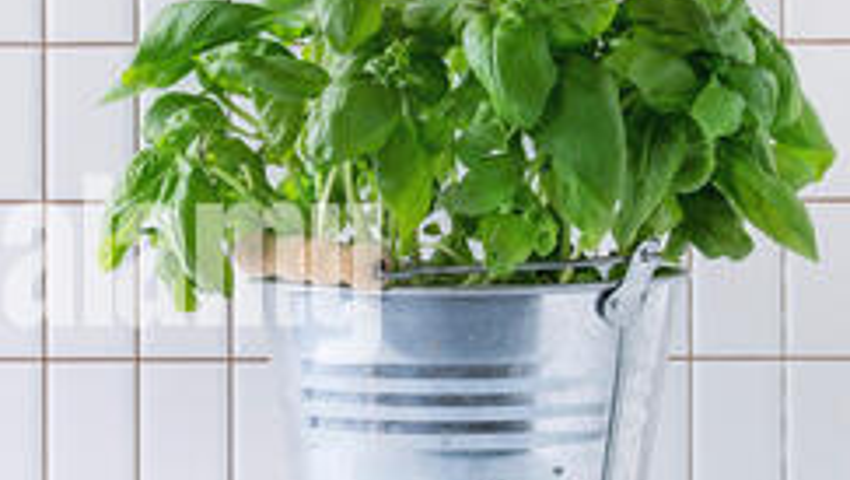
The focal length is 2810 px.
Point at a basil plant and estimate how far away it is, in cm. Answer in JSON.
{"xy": [463, 120], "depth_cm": 104.4}
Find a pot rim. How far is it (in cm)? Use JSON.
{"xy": [466, 289], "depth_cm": 103.9}
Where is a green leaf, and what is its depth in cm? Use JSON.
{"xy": [585, 145], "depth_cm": 100.6}
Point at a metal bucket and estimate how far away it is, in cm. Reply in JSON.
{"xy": [473, 478], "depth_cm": 104.5}
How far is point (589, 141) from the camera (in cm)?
100.7
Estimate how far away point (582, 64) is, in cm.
101.6
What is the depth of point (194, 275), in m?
1.076
